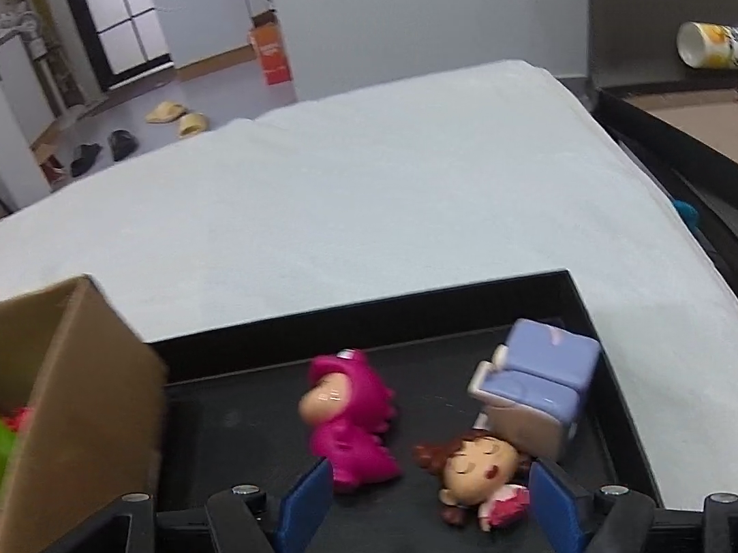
Would someone who claims the lavender cube toy lies left of the image centre be mistaken?
Yes

If this picture were rotated 180 degrees, would the pink dinosaur-suit figurine at 349,423 end up to the right or left of the brown-haired doll figurine at 478,469?
Right

To make the lavender cube toy's bounding box enclose the pink dinosaur-suit figurine at 349,423 as well, do you extend it on the right or left side?
Left

